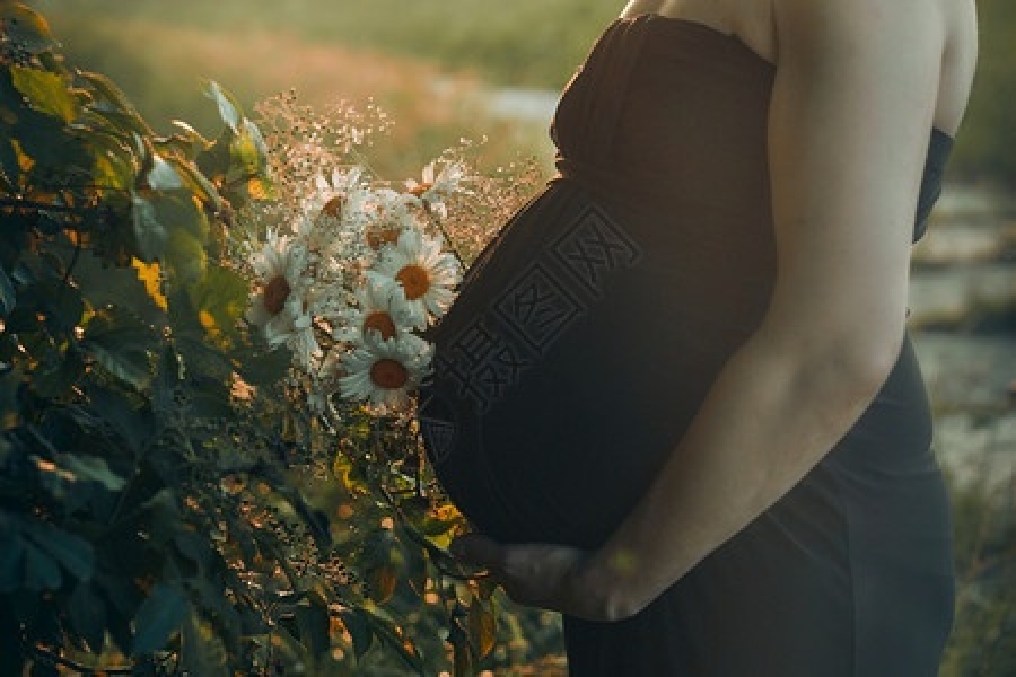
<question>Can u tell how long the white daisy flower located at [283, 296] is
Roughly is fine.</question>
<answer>Approximately 0.1 meters.</answer>
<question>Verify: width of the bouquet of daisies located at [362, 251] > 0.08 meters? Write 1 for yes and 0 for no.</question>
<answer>1</answer>
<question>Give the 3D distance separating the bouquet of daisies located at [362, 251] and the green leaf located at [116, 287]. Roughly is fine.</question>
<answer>Best guess: 0.2 meters.</answer>
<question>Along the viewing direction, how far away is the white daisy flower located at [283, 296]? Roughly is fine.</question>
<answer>It's about 1.5 meters away.</answer>
